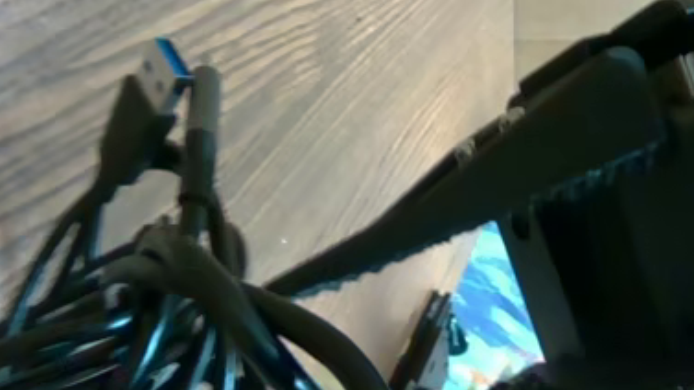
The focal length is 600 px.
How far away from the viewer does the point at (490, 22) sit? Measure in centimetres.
72.0 cm.
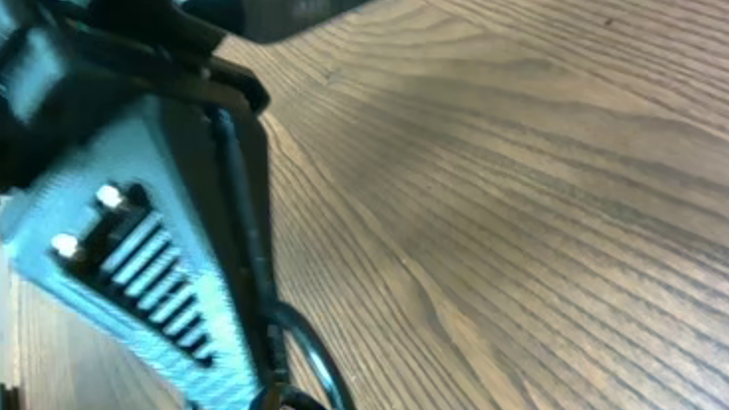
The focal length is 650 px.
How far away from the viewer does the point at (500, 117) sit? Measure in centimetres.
34.6 cm.
